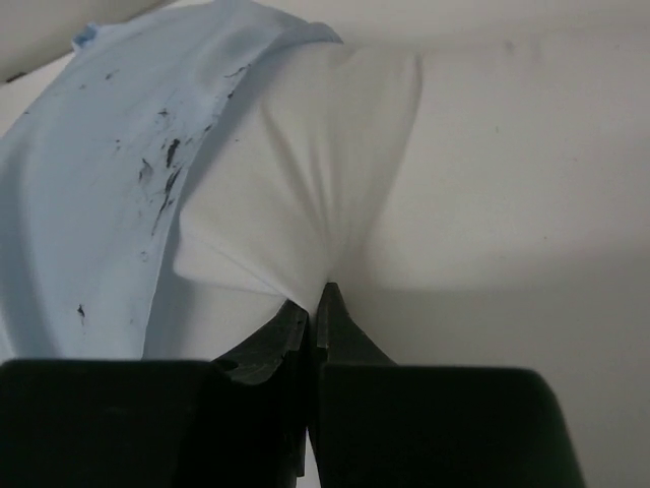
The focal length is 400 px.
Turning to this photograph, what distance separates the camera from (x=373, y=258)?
0.603 feet

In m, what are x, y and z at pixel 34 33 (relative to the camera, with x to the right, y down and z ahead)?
(-0.372, -0.258, 0.490)

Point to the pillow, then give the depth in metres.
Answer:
(305, 173), 0.171 metres

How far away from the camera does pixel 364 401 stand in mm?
31

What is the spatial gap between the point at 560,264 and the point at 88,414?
17.4 centimetres

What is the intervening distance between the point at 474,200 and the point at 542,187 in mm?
29

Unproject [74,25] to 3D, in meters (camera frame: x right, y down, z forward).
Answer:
(-0.319, -0.264, 0.484)

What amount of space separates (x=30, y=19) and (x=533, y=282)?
1.981 ft

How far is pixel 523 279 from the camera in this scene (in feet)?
0.541

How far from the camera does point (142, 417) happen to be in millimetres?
31

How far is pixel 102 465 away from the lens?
0.094ft

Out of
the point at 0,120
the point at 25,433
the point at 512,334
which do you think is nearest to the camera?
the point at 25,433

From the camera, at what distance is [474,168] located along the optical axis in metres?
0.182

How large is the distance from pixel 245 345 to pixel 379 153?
0.125m

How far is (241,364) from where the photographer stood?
0.075 m

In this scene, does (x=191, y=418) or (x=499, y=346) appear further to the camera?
(x=499, y=346)

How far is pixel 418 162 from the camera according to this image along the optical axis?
0.617ft

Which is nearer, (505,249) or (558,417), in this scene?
(558,417)

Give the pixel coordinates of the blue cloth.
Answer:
(112, 182)
